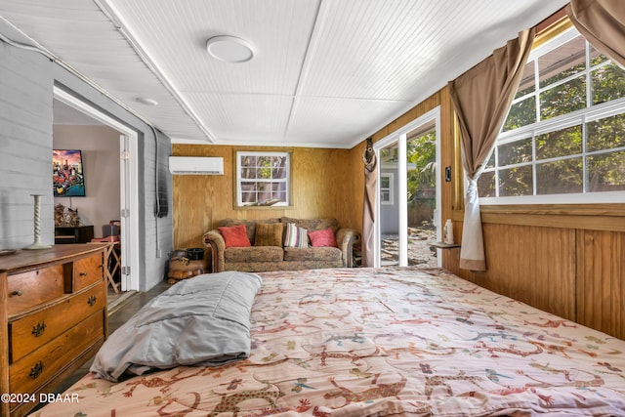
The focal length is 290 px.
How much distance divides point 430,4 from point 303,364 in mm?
2069

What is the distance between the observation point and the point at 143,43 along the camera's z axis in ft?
7.06

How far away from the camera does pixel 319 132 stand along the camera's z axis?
4855 mm

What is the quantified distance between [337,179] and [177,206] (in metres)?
3.07

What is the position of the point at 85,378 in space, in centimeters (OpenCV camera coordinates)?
(-71, 53, 91)

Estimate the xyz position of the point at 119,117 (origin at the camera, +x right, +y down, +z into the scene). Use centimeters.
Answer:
(-226, -106, 341)

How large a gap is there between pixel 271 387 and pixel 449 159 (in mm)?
2506

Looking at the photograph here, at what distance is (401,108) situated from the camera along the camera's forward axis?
3.64 meters

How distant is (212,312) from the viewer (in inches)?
47.3

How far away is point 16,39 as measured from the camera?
6.39ft

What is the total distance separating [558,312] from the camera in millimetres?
1695

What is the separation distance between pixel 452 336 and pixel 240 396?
882 mm

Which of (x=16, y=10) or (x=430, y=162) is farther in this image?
(x=430, y=162)

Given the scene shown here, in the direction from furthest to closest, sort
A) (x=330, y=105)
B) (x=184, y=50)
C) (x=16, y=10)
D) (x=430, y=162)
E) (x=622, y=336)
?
(x=430, y=162) > (x=330, y=105) > (x=184, y=50) > (x=16, y=10) > (x=622, y=336)

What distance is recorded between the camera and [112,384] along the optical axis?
0.89 metres

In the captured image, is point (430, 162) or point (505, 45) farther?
point (430, 162)

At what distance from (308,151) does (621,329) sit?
194 inches

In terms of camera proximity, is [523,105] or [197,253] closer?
[523,105]

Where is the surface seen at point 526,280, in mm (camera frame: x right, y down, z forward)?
(1387, 468, 1885)

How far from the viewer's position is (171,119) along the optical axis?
4020 mm

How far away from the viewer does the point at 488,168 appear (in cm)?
232

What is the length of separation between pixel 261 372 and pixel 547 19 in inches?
97.5

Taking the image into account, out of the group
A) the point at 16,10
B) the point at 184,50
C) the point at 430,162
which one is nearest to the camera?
the point at 16,10
